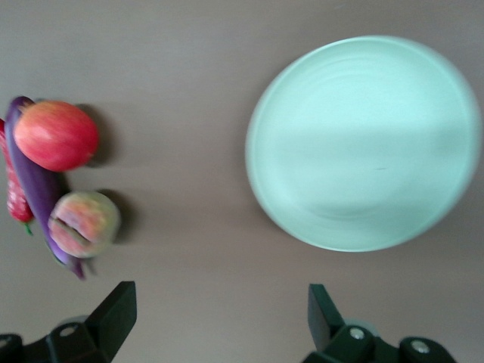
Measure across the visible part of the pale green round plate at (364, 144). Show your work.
Physical span ≈ 22.7 cm
Edge pixels: (363, 36), (363, 250)
Span in pixels = 250 − 36 = 214 px
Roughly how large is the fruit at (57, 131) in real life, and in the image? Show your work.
Physical span ≈ 7.4 cm
Edge pixels: (41, 165), (71, 105)
Span in pixels = √((71 − 41)² + (165 − 105)²) = 67 px
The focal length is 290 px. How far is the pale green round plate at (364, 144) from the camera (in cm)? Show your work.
Depth = focal length × physical span / span in pixels = 290 × 22.7 / 214 = 30.8 cm
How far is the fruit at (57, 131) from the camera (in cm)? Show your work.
Depth = focal length × physical span / span in pixels = 290 × 7.4 / 67 = 32.0 cm
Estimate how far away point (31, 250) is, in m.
0.433
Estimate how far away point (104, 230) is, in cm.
34.6
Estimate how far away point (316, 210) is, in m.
0.349
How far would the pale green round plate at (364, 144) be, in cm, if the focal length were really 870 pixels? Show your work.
Depth = focal length × physical span / span in pixels = 870 × 22.7 / 214 = 92.3 cm
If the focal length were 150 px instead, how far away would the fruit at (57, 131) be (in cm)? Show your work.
Depth = focal length × physical span / span in pixels = 150 × 7.4 / 67 = 16.6 cm
